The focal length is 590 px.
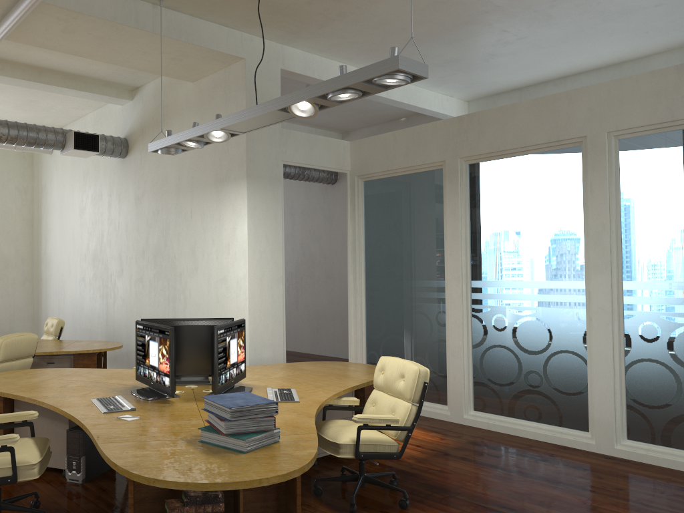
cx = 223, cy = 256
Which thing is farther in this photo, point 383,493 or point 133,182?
point 133,182

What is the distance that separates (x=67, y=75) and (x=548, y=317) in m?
6.63

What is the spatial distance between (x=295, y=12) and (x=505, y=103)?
4.59 m

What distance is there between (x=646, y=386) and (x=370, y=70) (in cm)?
395

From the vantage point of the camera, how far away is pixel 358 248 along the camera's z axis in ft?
25.4

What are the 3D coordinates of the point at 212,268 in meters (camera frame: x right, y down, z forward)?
(-0.13, 0.14, 7.24)

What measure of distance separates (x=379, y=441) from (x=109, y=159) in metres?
6.72

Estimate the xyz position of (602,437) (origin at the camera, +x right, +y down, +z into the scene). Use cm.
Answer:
(347, 166, 542)

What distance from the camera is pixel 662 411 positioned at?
513 centimetres

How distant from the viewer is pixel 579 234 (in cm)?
567

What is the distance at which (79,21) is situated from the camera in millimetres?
5743

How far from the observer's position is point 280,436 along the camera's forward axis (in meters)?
3.39

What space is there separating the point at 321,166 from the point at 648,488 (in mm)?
4618

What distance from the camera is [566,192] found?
5.77 meters

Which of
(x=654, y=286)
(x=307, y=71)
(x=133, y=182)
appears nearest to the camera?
(x=654, y=286)

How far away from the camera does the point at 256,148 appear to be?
22.5 feet

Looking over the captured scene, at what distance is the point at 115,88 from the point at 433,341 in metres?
5.64

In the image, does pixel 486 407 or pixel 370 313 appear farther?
pixel 370 313

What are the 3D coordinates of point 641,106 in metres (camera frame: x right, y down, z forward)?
(3.68, -1.32, 5.21)

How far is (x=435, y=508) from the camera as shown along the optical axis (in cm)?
420

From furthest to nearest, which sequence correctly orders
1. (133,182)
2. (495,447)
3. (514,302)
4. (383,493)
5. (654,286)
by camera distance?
(133,182) → (514,302) → (495,447) → (654,286) → (383,493)

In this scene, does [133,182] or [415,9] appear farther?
[133,182]

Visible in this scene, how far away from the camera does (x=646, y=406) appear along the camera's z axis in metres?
5.22
